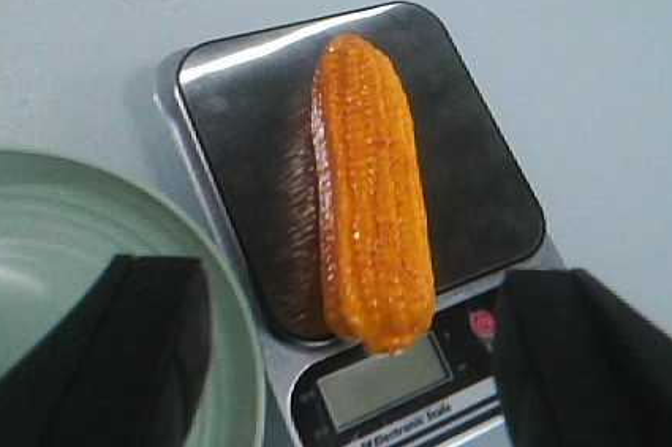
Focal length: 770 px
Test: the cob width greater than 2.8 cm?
Yes.
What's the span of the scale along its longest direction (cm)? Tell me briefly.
19.3 cm or so.
